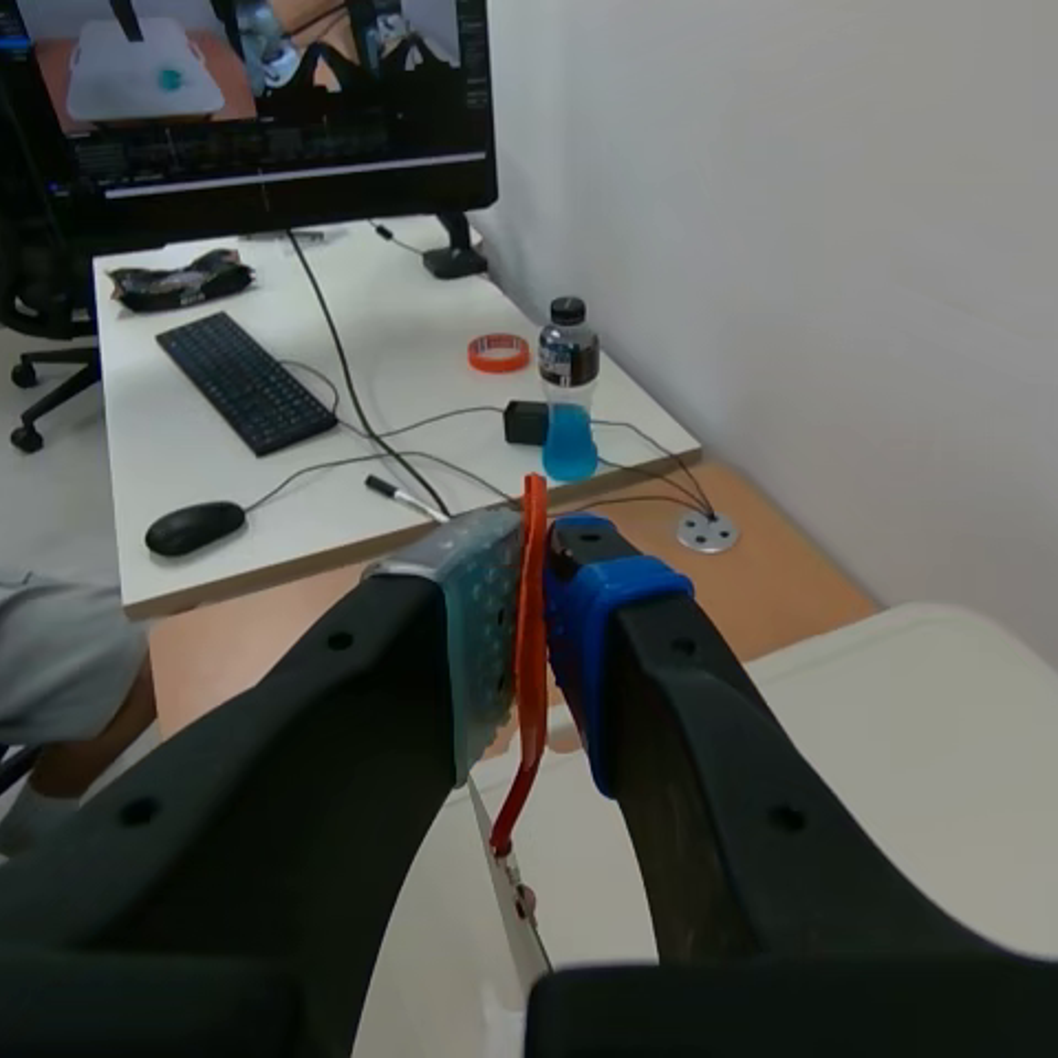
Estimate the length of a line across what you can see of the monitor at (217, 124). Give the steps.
Physical span ≈ 60.3 cm
Endpoints: (18, 124), (492, 124)
Apparent span = 492 − 18 = 474 px
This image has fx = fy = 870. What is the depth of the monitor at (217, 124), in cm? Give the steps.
Distance from the camera = focal length × physical span ÷ apparent span = 870 × 60.3 ÷ 474 = 110.7 cm
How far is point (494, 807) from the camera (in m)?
0.47
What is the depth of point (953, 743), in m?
0.52
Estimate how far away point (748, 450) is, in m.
1.06
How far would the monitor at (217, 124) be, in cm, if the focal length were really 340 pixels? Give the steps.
Distance from the camera = focal length × physical span ÷ apparent span = 340 × 60.3 ÷ 474 = 43.3 cm
